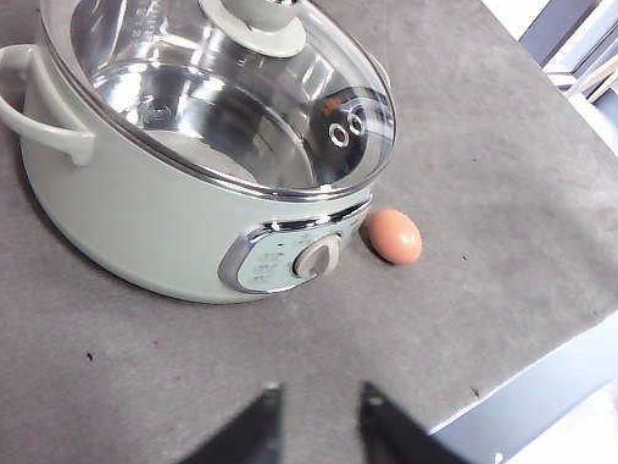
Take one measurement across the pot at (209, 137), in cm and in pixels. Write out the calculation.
Real size: about 25.0 cm
Endpoints: (22, 149), (390, 149)
Size in the image = 390 - 22 = 368 px
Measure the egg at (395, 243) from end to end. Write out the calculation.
Real size: about 5.3 cm
Endpoints: (395, 209), (395, 263)
Size in the image = 263 - 209 = 54 px
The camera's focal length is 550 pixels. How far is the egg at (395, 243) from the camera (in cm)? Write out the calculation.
Depth = focal length * real size / size in the image = 550 * 5.3 / 54 = 54.0 cm
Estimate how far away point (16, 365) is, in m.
0.33
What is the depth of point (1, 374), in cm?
32.6
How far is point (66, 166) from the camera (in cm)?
32.6
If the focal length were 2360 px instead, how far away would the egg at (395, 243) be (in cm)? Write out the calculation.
Depth = focal length * real size / size in the image = 2360 * 5.3 / 54 = 231.6 cm
